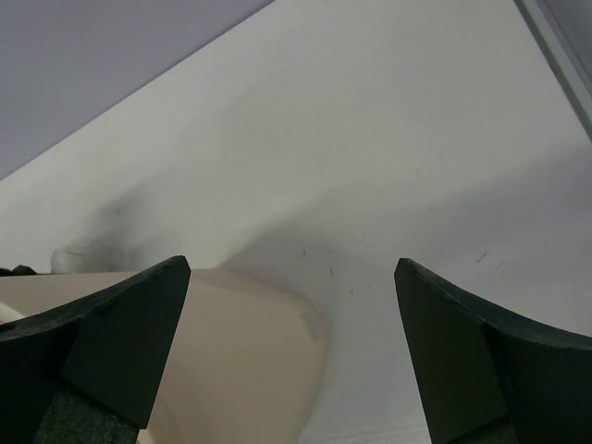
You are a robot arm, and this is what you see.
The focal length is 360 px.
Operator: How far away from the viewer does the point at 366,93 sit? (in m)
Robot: 0.39 m
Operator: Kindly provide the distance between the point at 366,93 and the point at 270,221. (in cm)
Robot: 18 cm
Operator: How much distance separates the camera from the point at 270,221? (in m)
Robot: 0.42 m
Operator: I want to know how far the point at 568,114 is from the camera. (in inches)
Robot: 13 in
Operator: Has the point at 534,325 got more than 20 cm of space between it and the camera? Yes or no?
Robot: No
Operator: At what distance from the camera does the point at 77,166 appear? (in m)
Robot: 0.53 m
